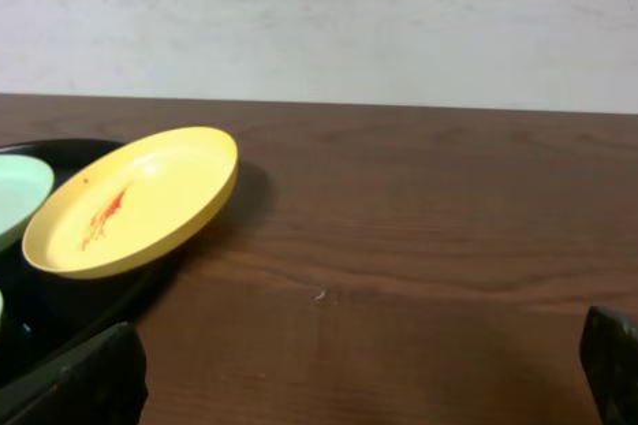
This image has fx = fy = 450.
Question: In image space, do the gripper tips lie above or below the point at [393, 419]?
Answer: In the frame, the gripper tips are above the point at [393, 419].

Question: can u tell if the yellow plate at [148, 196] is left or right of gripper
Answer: That's left.

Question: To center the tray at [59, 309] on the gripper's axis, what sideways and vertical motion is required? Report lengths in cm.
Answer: The in-plane displacement from the gripper axis to the tray at [59, 309] amounts to 20.1 cm to the left and 13.0 cm down.

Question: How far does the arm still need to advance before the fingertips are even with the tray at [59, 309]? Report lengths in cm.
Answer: Roughly 16.9 cm ahead of the tips.

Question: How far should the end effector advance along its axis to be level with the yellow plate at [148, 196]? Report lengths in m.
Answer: Still 0.280 m.

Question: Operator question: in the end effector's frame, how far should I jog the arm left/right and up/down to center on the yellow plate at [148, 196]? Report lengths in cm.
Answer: Shift 17.9 cm to the left and 9.6 cm down.

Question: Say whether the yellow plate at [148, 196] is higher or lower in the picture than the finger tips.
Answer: The yellow plate at [148, 196] is higher in the picture.

